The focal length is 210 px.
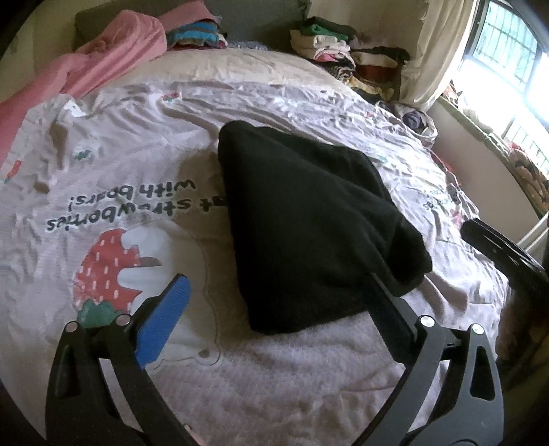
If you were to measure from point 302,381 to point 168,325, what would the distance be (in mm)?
122

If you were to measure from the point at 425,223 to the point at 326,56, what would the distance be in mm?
1521

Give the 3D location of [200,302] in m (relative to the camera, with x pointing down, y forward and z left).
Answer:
(0.072, 0.162, 0.062)

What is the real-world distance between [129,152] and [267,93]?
0.388m

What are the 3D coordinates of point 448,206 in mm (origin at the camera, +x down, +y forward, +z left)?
(-26, 349, -388)

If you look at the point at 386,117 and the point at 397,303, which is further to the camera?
the point at 386,117

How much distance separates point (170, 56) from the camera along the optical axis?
83.5 centimetres

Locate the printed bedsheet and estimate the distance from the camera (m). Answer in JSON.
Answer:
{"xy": [103, 154], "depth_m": 0.234}

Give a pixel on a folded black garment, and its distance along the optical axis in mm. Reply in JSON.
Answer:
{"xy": [309, 220], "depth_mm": 167}

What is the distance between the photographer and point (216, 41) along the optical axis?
3.466ft

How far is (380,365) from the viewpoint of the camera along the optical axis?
0.475 ft

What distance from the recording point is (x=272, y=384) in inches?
5.07

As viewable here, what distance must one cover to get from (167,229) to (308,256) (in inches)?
5.61

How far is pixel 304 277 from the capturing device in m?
0.140

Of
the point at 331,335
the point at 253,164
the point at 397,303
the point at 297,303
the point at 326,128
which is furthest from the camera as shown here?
the point at 326,128

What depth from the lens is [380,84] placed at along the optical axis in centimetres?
138.1

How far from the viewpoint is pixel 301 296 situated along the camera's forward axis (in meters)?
0.136

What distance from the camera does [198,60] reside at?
782 millimetres

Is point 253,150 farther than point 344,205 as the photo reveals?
Yes
